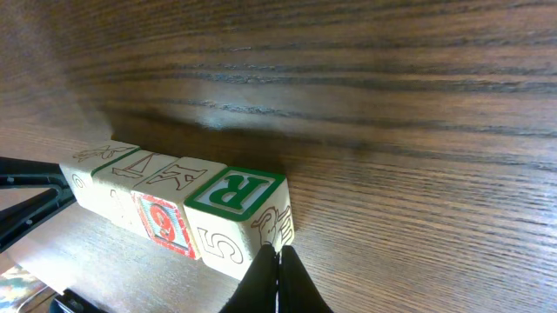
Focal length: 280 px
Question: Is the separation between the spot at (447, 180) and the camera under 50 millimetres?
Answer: no

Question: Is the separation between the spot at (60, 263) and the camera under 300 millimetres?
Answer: no

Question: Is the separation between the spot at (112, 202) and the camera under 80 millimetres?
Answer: no

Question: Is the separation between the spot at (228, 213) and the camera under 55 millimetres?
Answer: no

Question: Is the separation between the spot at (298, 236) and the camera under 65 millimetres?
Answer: no

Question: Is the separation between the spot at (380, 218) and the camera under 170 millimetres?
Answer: yes

